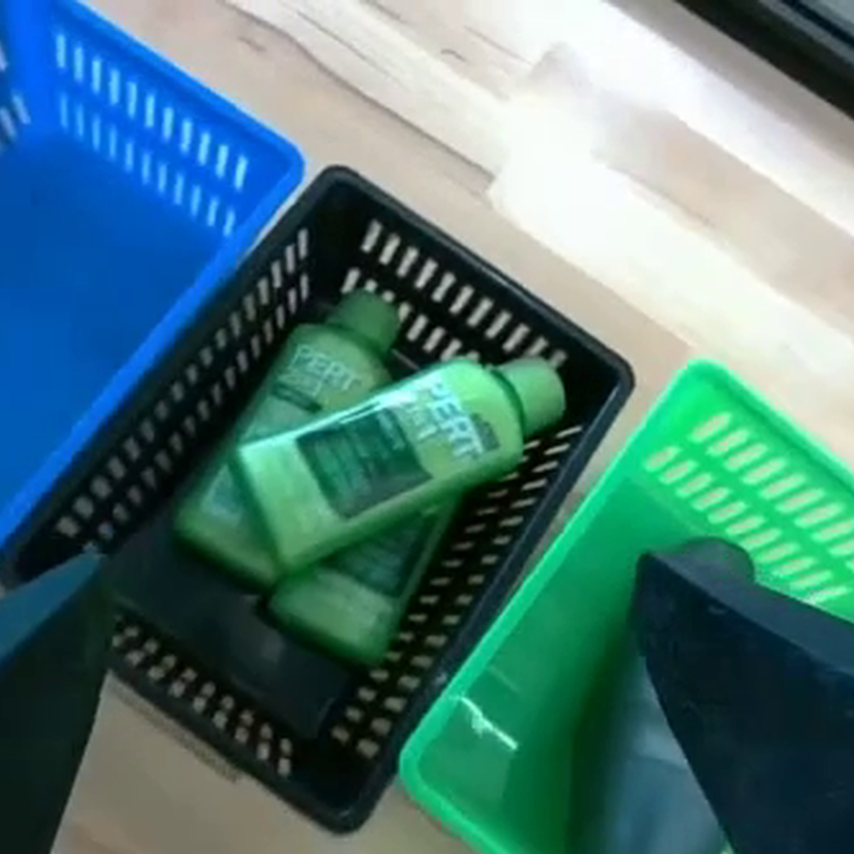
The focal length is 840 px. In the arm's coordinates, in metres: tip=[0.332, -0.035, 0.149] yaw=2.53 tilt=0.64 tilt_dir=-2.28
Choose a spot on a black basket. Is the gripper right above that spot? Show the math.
Black basket: pixel (524, 339)
Where the gripper would land: (312, 658)
Error right in the picture ≈ 0.062 m
Error up in the picture ≈ 0.094 m
Picture right, in the arm's axes = (cos(yaw), sin(yaw)) = (cos(2.53), sin(2.53)) = (-0.819, 0.574)
Picture up, in the arm's axes = (-sin(yaw), cos(yaw)) = (-0.574, -0.819)
Move = error right × picture right + error up × picture up = 0.062 × (-0.819, 0.574) + 0.094 × (-0.574, -0.819) = (-0.105, -0.041) m
New position = tip + move = (0.332, -0.035) + (-0.105, -0.041) = (0.227, -0.076) m
Distance to move = √((-0.105)² + (-0.041)²) = 0.113 m
Lined up (within 0.02 m)? 0.113 ≥ 0.02, so no
